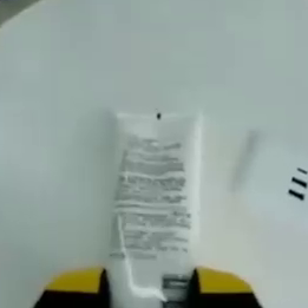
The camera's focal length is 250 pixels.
1. Depth-wise, which is further back, the white tube at (156, 192) or the white table at (48, 60)?
white table
2. Could you estimate how far the spot at (16, 251) is from the camera? (in mm) Leave out the unit.
133
3. Determine the distance from the white tube at (156, 192) to the white table at (48, 60). (in mm) Leave out the unit.
209
4. Distance, the spot at (117, 40) to the spot at (79, 251)? (in mm) Leave out the unit.
221
5. Let me know the depth of the spot at (79, 251). (in mm) Leave out the unit.
133
6. the spot at (295, 73) further than 100 millimeters from cam
yes
7. Distance to the spot at (254, 223) exceeds distance to the spot at (232, 281) by how much? (in mm) Leave out the unit.
50
8. When you look at this photo, can you tell me which of the two, the spot at (118, 110) or the spot at (117, 40), is positioned farther away from the camera that took it?
spot at (117, 40)
